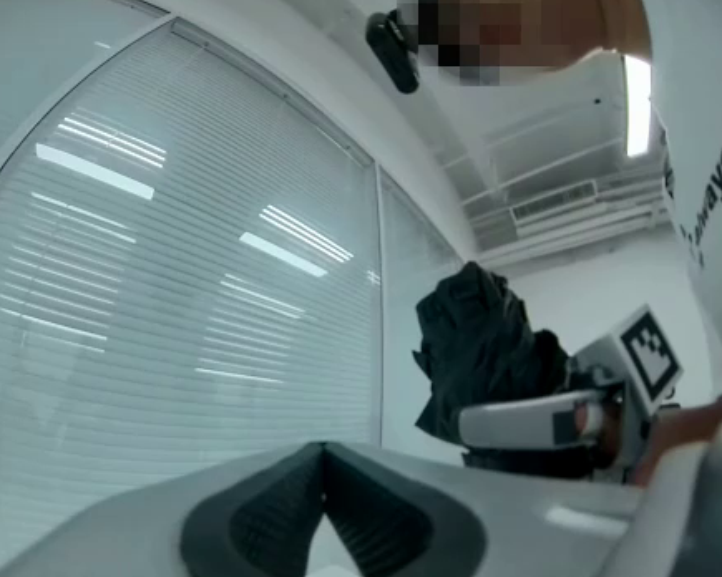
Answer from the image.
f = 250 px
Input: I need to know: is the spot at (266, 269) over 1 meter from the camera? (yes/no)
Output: No.
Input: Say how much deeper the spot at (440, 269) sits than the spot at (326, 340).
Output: Approx. 1.161 meters.
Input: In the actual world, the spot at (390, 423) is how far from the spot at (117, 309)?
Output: Approx. 1.074 meters.
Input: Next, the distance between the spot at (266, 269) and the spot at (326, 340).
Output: Approx. 0.316 meters.
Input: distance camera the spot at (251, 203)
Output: Approx. 0.734 meters.
